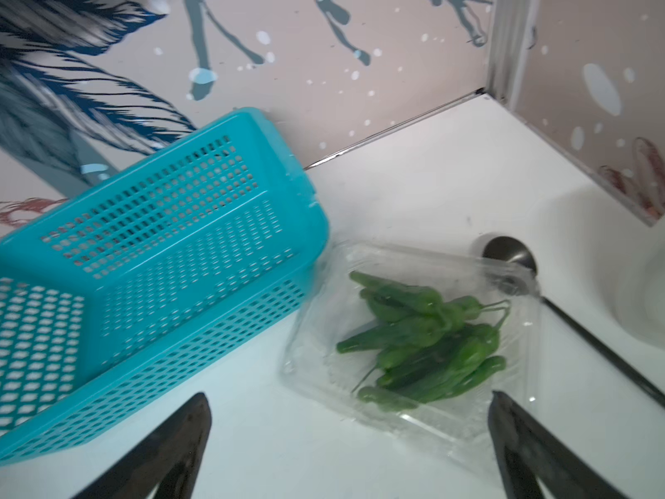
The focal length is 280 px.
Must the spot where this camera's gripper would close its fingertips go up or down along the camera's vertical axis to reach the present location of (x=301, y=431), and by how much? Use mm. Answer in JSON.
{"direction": "down", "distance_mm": 97}

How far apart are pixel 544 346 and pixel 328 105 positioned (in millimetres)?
386

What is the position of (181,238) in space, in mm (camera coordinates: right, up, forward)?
(-221, 15, 427)

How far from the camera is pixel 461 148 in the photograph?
1.256 feet

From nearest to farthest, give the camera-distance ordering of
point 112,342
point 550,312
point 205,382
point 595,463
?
point 595,463
point 550,312
point 205,382
point 112,342

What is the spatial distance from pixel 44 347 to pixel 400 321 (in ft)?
1.29

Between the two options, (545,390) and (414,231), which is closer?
(545,390)

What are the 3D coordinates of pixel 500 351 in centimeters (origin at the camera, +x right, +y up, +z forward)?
(14.6, -8.2, 23.2)

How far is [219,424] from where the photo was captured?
0.27 metres

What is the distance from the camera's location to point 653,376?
0.20 meters

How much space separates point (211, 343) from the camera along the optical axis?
26.7 centimetres

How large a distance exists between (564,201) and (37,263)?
633 millimetres

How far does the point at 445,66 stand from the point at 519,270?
31.8 cm

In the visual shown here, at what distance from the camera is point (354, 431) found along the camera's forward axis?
0.771ft

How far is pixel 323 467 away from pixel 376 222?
241 millimetres

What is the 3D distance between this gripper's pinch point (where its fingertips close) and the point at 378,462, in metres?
0.17

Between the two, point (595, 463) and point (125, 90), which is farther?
point (125, 90)

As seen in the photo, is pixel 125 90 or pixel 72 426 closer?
pixel 72 426

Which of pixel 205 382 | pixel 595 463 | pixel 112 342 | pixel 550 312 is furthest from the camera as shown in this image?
pixel 112 342

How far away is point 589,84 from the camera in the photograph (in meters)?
0.32

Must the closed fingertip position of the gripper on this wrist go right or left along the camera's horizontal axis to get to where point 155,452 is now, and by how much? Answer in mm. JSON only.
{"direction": "left", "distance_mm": 51}

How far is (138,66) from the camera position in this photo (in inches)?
13.46

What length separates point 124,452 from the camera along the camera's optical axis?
0.28 metres

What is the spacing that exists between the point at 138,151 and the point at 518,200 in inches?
20.02

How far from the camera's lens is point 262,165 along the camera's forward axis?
0.39m

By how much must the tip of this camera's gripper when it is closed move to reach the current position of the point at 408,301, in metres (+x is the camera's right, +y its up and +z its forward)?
(0.057, 0.010, 0.133)

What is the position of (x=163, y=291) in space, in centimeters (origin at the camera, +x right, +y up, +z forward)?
(-22.0, -5.1, 38.2)
